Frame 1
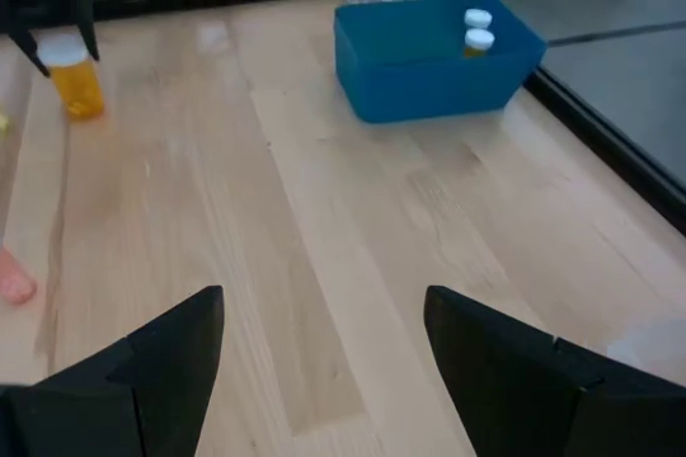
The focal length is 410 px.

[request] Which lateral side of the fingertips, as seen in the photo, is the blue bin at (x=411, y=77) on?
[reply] right
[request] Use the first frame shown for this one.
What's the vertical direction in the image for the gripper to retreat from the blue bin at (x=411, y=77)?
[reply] down
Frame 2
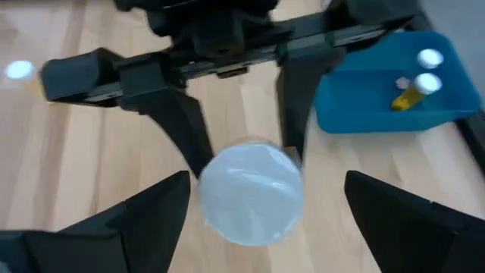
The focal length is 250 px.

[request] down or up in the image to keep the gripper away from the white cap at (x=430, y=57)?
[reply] down
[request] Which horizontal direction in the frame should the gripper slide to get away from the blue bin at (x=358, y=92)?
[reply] left
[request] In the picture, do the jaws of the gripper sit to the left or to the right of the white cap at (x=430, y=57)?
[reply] left
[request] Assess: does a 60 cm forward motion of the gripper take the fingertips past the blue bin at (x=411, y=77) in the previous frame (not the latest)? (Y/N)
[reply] Y
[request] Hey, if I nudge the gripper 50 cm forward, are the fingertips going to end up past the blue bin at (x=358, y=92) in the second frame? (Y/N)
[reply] Y
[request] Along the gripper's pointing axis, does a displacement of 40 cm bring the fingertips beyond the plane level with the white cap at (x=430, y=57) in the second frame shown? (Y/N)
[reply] Y
